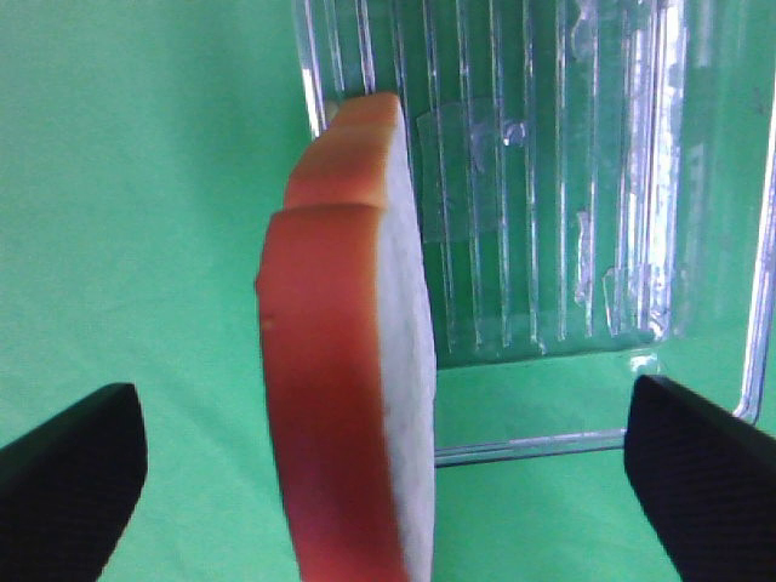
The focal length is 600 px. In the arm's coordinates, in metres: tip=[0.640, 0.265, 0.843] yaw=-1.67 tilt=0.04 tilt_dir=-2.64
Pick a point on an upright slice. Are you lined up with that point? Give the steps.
Upright slice: at (363, 400)
Where the gripper would land: (385, 421)
Offset right in the picture ≈ -0.005 m
Offset up in the picture ≈ 0.020 m
Picture right, in the arm's axes = (cos(yaw), sin(yaw)) = (cos(-1.67), sin(-1.67)) = (-0.099, -0.995)
Picture up, in the arm's axes = (-sin(yaw), cos(yaw)) = (0.995, -0.099)
Move = offset right × picture right + offset up × picture up = -0.005 × (-0.099, -0.995) + 0.020 × (0.995, -0.099) = (0.020, 0.003) m
Goal = tip + move = (0.640, 0.265) + (0.020, 0.003) = (0.660, 0.268) m
Distance to move = √(0.020² + 0.003²) = 0.02022 m
Lined up (within 0.02 m)? 0.02022 ≥ 0.02, so no
